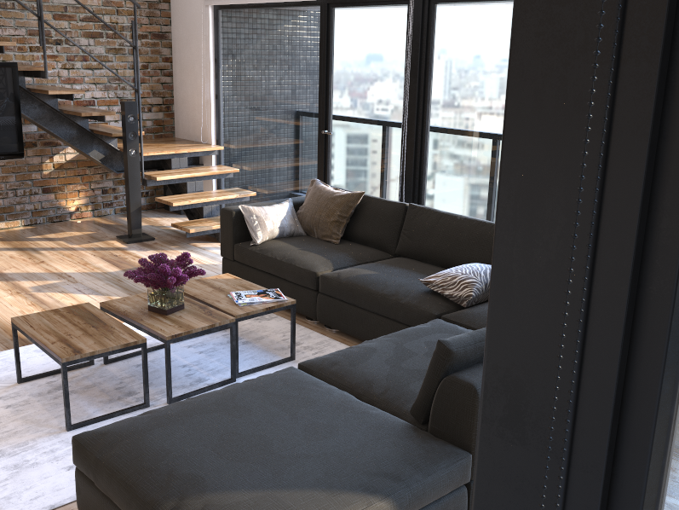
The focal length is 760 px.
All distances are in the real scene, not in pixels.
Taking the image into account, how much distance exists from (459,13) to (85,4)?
3028 mm

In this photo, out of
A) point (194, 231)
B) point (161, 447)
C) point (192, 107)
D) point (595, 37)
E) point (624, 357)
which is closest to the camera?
point (595, 37)

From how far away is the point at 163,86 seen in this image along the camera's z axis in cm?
776

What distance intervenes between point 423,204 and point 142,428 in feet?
11.3

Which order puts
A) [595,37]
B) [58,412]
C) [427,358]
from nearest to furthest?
[595,37], [427,358], [58,412]

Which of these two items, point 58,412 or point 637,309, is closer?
point 637,309

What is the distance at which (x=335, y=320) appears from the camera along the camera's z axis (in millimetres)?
4557

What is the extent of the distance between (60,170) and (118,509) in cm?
541

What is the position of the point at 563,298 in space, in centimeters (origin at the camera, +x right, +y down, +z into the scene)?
(19, 4, 65)

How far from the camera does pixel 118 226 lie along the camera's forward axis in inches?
283

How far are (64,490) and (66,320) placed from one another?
1040 millimetres

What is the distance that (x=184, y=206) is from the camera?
666cm

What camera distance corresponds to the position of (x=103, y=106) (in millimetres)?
7367

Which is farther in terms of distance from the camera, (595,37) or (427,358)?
(427,358)

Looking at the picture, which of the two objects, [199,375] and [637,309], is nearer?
[637,309]

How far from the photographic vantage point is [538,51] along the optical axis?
630mm

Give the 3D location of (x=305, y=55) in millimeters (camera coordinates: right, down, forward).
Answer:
(-285, -1669, 6337)

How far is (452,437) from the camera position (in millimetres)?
2655

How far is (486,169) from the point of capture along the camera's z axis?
17.0 ft

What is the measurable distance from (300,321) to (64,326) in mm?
1587

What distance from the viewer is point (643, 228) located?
1.98 feet

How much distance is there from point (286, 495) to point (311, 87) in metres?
4.61

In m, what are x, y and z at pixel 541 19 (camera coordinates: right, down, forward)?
(0.17, -0.19, 0.62)
